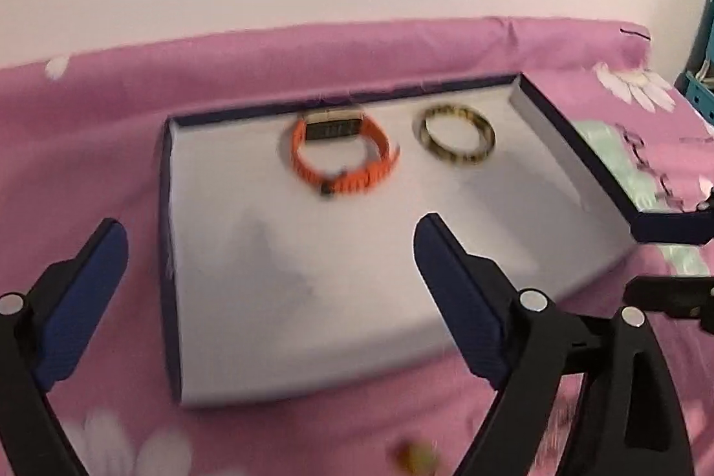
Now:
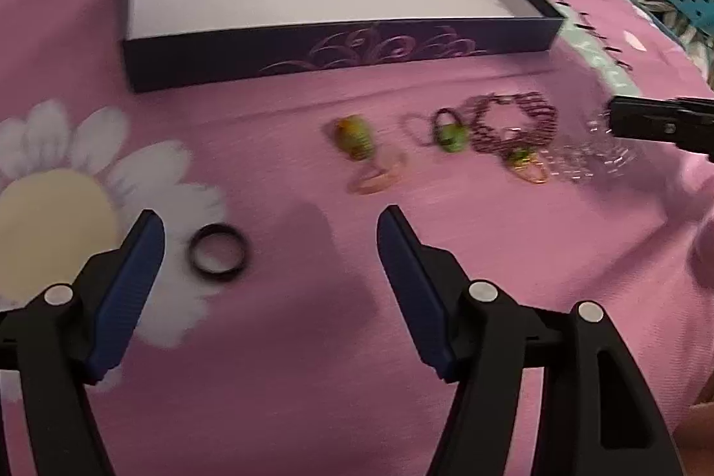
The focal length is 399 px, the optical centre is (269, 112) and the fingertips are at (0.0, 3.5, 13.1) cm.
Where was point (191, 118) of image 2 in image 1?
[254, 441]
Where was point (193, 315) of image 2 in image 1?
out of view
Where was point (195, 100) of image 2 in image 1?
[257, 425]
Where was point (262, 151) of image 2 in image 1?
out of view
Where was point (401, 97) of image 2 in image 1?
[469, 397]
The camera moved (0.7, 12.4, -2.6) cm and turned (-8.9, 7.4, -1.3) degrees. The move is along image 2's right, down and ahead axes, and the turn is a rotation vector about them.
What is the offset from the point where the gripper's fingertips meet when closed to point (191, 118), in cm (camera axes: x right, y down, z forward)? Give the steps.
Same point in image 1: (254, 441)
Lens distortion: too large to triangulate
Depth by eye ≈ 17.6 cm
Right of the camera = (x - centre x) * depth / focal length = (191 - 269) * 17.6 / 399 = -3.4 cm
Down from the camera = (y - centre y) * depth / focal length = (118 - 112) * 17.6 / 399 = 0.3 cm
Offset = (right, down, depth) - fingertips = (-3.4, 0.3, 17.6) - (0.0, 3.5, 13.1) = (-3.4, -3.2, 4.5) cm
If I closed now, would that point be between the fingertips? no
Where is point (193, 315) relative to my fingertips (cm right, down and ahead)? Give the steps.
Same point in image 1: out of view, so can't triangulate
Depth by eye ≈ 11.7 cm
Right of the camera ≈ -2.5 cm
Down from the camera ≈ 6.7 cm
Offset = (right, down, depth) - fingertips = (-2.5, 6.7, 11.7) - (0.0, 3.5, 13.1) = (-2.5, 3.2, -1.4) cm
If I closed now, would that point be between the fingertips? no
